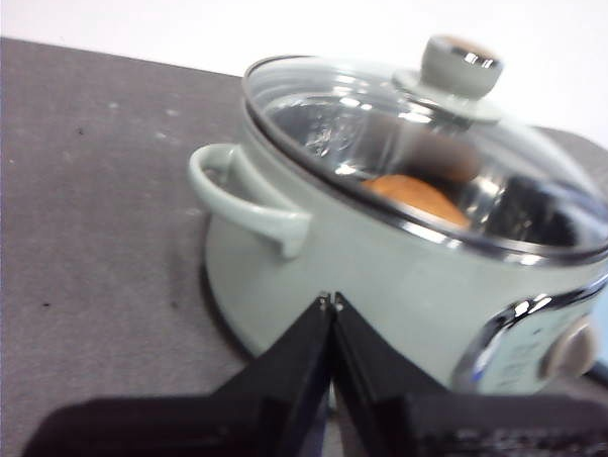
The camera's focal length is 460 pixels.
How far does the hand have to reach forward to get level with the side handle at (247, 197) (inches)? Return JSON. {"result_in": 3.9}
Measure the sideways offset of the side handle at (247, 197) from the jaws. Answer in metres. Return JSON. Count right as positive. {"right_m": -0.041}
